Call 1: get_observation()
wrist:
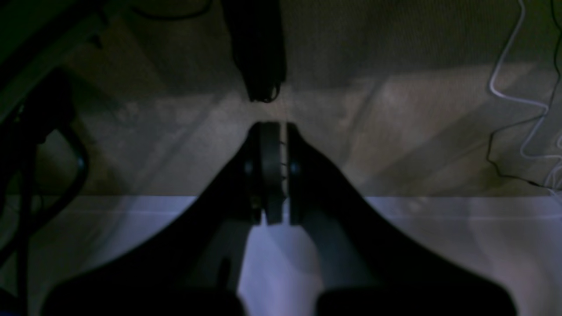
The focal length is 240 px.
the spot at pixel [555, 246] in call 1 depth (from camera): 87.0 centimeters.
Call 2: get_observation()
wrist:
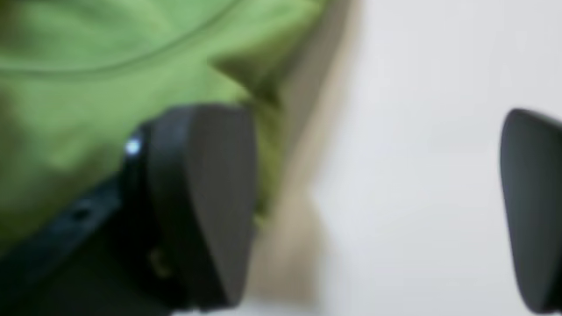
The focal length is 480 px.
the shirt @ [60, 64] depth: 28.2 centimeters.
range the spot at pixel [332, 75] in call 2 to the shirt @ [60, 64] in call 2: 14.3 centimeters.
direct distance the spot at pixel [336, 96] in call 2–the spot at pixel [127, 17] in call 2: 12.2 centimeters.
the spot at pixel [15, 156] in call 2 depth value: 25.3 centimeters.
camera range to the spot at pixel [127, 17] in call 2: 28.6 centimeters.
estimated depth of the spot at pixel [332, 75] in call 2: 26.1 centimeters.
